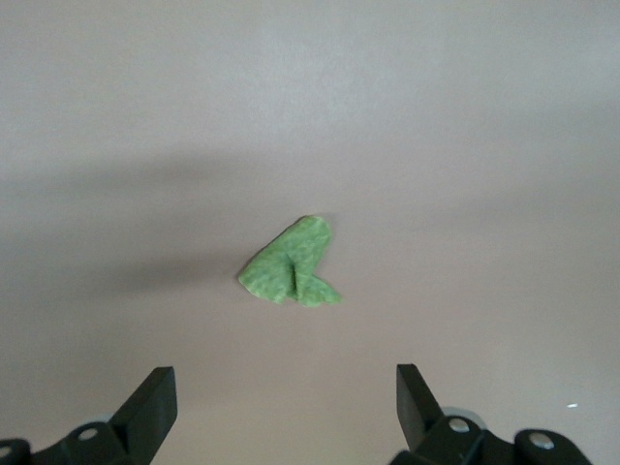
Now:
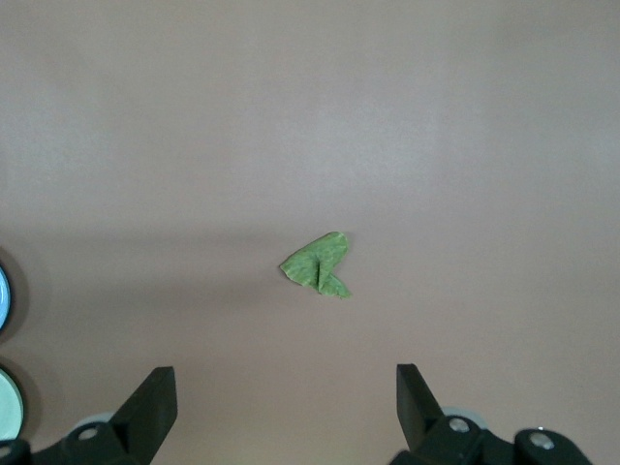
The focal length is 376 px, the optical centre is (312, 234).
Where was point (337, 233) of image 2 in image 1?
[314, 219]
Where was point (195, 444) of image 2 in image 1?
out of view
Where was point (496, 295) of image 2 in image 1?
[526, 267]
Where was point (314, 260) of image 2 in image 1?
[286, 262]
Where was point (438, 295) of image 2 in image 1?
[455, 279]
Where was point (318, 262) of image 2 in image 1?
[292, 263]
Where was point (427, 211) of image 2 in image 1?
[436, 169]
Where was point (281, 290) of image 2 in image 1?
[245, 307]
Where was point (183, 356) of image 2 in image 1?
hidden
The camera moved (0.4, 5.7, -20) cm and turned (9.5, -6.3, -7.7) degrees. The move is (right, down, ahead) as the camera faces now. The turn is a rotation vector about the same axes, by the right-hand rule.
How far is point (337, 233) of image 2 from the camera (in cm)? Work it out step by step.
Match in image 1: (314, 219)
Lens distortion: small
Without the rotation = (314, 219) rotated by (-9.5, 6.3, 7.7) degrees = (353, 285)
Shift in y = 285 − 233 = 52 px
Pixels from centre = 285 − 234 = 51 px
Depth = (focal length × move down − pixels from centre × move ahead) ÷ shift = (376 × 5.7 − 51 × (-20)) ÷ 52 = (2143.2 − (-1020)) ÷ 52 = 3163.2 ÷ 52 = 60.8 cm
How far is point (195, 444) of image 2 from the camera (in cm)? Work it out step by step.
Match in image 1: out of view, so can't triangulate
Estimated depth ≈ 66.6 cm
